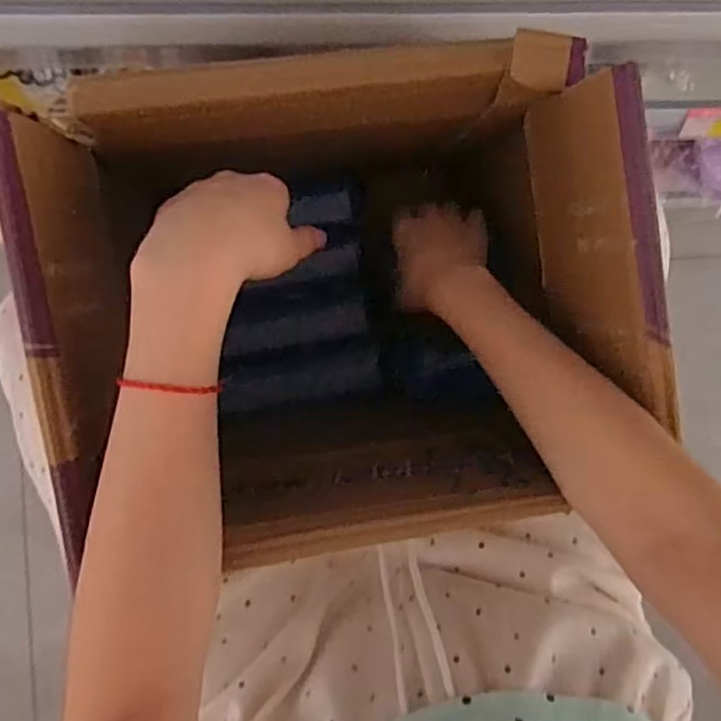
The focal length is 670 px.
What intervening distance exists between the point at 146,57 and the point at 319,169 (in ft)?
0.554

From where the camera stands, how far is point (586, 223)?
0.368 m

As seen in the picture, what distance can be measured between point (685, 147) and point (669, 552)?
793 millimetres

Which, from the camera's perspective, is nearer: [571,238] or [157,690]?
[157,690]

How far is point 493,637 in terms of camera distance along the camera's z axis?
427 millimetres

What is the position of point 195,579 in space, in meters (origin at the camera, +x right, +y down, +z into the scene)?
(-0.071, 0.095, 0.309)

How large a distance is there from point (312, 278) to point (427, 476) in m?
0.267

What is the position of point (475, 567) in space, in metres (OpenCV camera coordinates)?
(0.081, 0.144, 0.479)

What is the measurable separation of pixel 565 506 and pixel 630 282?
121 millimetres

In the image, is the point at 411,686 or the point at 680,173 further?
the point at 680,173

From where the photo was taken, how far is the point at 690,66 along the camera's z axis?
26.22 inches

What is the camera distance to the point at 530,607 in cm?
44.1

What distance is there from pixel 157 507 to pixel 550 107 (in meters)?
0.299

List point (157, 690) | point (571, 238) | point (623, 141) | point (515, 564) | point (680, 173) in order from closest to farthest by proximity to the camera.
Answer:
point (157, 690) < point (623, 141) < point (571, 238) < point (515, 564) < point (680, 173)

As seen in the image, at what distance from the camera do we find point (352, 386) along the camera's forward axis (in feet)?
2.063

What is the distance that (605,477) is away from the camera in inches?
12.76

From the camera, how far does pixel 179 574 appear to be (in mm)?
300

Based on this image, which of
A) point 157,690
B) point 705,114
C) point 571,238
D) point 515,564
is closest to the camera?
point 157,690

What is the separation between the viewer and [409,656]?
0.442m

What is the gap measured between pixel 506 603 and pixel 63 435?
11.35 inches

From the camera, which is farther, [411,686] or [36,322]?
[411,686]

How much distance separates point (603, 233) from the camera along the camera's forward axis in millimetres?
354

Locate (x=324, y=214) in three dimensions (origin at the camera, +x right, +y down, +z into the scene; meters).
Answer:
(-0.032, -0.133, 0.607)
